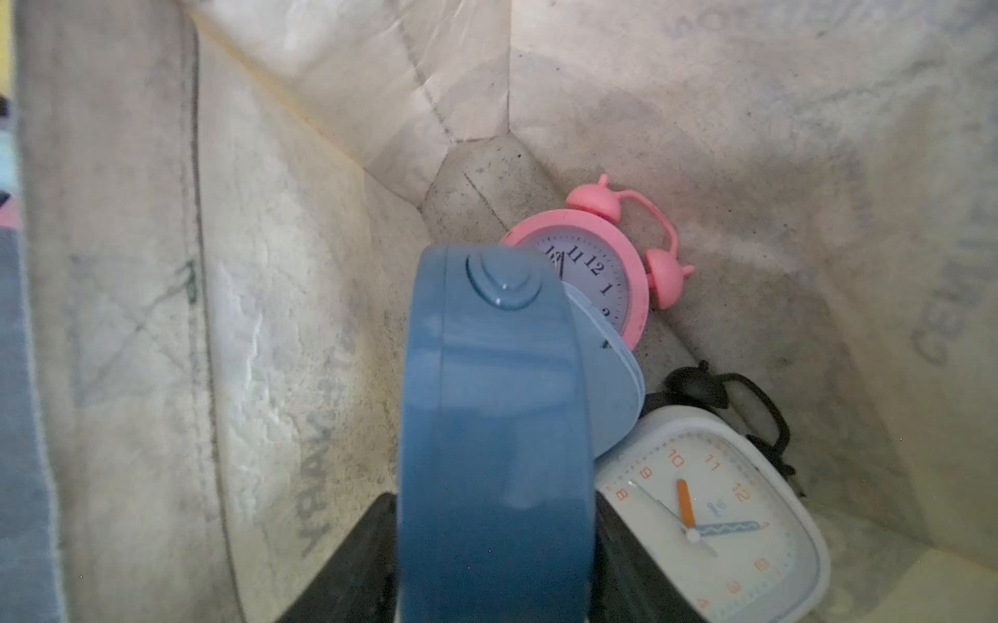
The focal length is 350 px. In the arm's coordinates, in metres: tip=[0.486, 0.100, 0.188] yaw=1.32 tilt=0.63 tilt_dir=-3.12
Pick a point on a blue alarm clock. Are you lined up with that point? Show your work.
Blue alarm clock: at (486, 432)
Going straight down, the gripper lands at: (490, 508)
Error right in the image ≈ 0.004 m
Error up in the image ≈ 0.024 m
Image right, in the arm's axes = (cos(yaw), sin(yaw)) = (cos(1.32), sin(1.32)) = (0.248, 0.969)
Image up, in the arm's axes = (-sin(yaw), cos(yaw)) = (-0.969, 0.248)
Move = error right · image right + error up · image up = 0.004 · (0.248, 0.969) + 0.024 · (-0.969, 0.248) = (-0.022, 0.010) m
Goal = tip + move = (0.486, 0.100) + (-0.022, 0.010) = (0.464, 0.110) m
Distance to move = √((-0.022)² + 0.010²) = 0.024 m
Lined up (within 0.02 m)? 0.024 ≥ 0.02, so no
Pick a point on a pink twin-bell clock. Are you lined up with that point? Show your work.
Pink twin-bell clock: at (589, 269)
Going straight down, the gripper lands at: (490, 508)
Error right in the image ≈ 0.040 m
Error up in the image ≈ 0.091 m
Image right, in the arm's axes = (cos(yaw), sin(yaw)) = (cos(1.32), sin(1.32)) = (0.248, 0.969)
Image up, in the arm's axes = (-sin(yaw), cos(yaw)) = (-0.969, 0.248)
Move = error right · image right + error up · image up = 0.040 · (0.248, 0.969) + 0.091 · (-0.969, 0.248) = (-0.078, 0.061) m
Goal = tip + move = (0.486, 0.100) + (-0.078, 0.061) = (0.408, 0.161) m
Distance to move = √((-0.078)² + 0.061²) = 0.099 m
Lined up (within 0.02 m)? 0.099 ≥ 0.02, so no
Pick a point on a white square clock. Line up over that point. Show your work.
White square clock: at (718, 518)
Going straight down, the gripper lands at: (490, 508)
Error right in the image ≈ 0.091 m
Error up in the image ≈ -0.030 m
Image right, in the arm's axes = (cos(yaw), sin(yaw)) = (cos(1.32), sin(1.32)) = (0.248, 0.969)
Image up, in the arm's axes = (-sin(yaw), cos(yaw)) = (-0.969, 0.248)
Move = error right · image right + error up · image up = 0.091 · (0.248, 0.969) + (-0.030) · (-0.969, 0.248) = (0.052, 0.081) m
Goal = tip + move = (0.486, 0.100) + (0.052, 0.081) = (0.538, 0.181) m
Distance to move = √(0.052² + 0.081²) = 0.096 m
Lined up before moving (within 0.02 m)? 0.096 ≥ 0.02, so no
